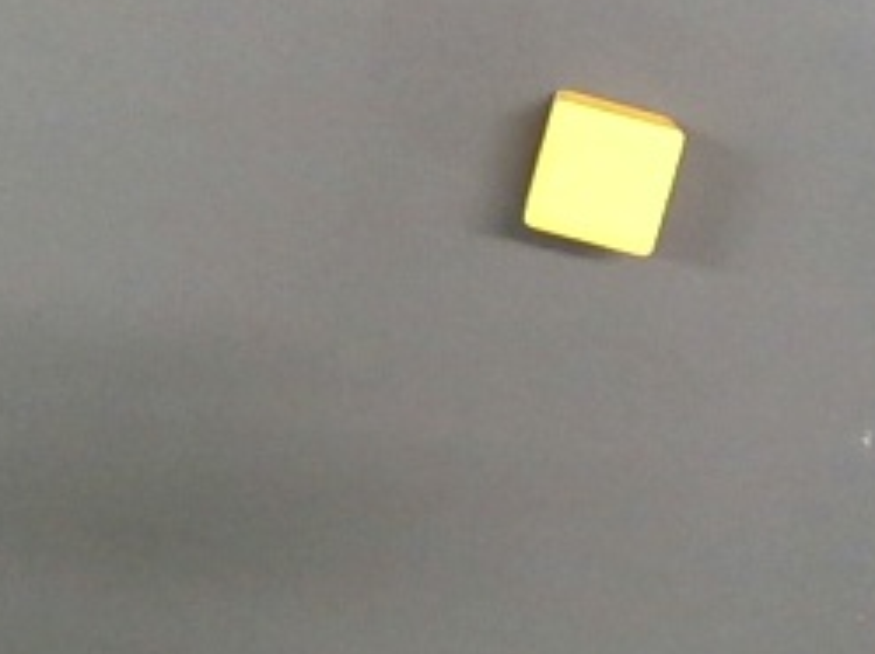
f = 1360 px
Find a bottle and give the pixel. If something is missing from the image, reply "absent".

absent

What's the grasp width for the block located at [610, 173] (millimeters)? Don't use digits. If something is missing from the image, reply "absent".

Fifty-three millimetres

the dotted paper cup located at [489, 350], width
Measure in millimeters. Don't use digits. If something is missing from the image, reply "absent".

absent

